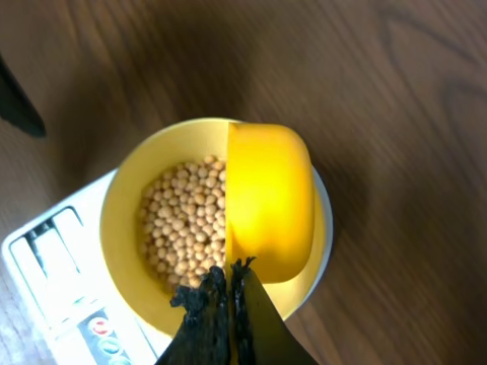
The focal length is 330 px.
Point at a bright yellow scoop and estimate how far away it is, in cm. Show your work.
Pixel: (270, 188)
Edge pixels: (269, 125), (269, 282)
Apparent size = 282 - 125 = 157 px
Physical size: about 6.0 cm
Depth = focal length * physical size / apparent size = 330 * 6.0 / 157 = 12.6 cm
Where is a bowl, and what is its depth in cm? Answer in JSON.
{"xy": [192, 140], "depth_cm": 19.3}
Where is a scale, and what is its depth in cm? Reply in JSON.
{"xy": [96, 335], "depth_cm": 22.0}
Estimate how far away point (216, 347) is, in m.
0.062
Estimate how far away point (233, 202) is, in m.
0.113
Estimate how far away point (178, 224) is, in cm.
20.1
